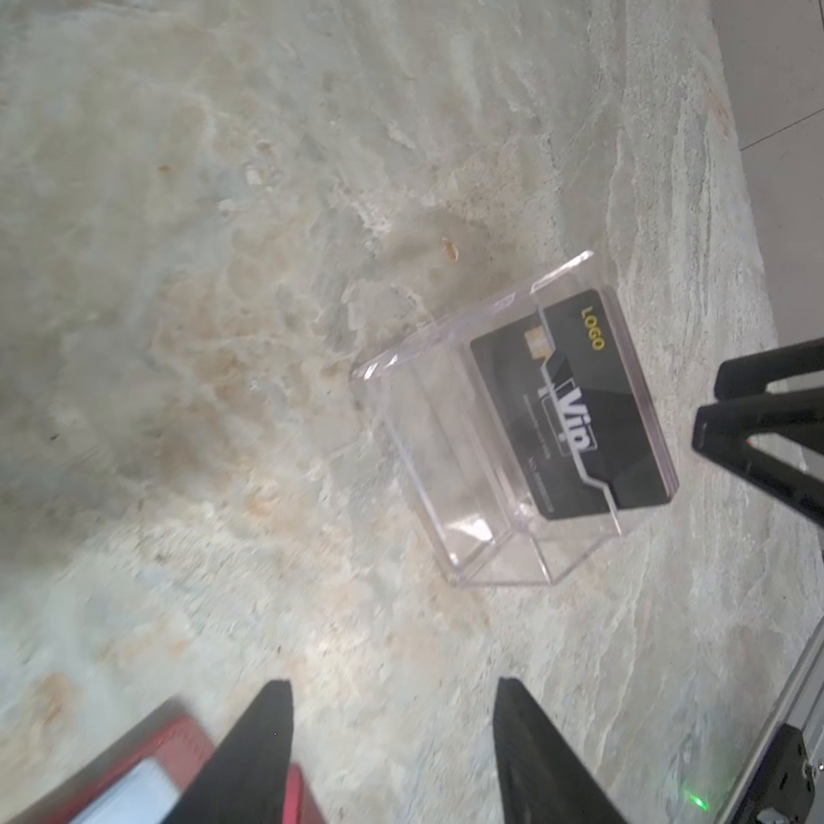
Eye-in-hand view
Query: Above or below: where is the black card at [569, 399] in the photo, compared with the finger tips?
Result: above
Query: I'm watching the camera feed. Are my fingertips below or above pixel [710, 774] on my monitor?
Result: above
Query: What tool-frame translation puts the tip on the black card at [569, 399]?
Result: 0.073 metres right, 0.017 metres up and 0.110 metres forward
